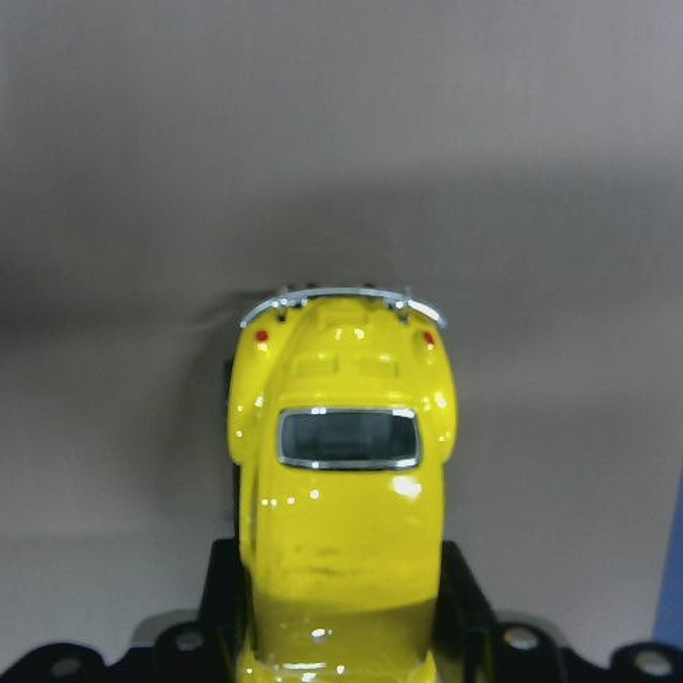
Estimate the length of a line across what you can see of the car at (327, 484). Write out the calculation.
True size ≈ 3.9 cm
Edges: (240, 485), (442, 483)
Size in the image = √((442 − 240)² + (485 − 483)²) = 202 px
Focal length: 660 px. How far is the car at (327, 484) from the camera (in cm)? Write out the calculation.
Distance = focal length × true size ÷ size in the image = 660 × 3.9 ÷ 202 = 12.7 cm
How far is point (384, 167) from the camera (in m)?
0.136
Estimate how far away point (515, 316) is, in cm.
14.7
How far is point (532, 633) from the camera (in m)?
0.110
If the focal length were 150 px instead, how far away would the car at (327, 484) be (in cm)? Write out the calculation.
Distance = focal length × true size ÷ size in the image = 150 × 3.9 ÷ 202 = 2.9 cm
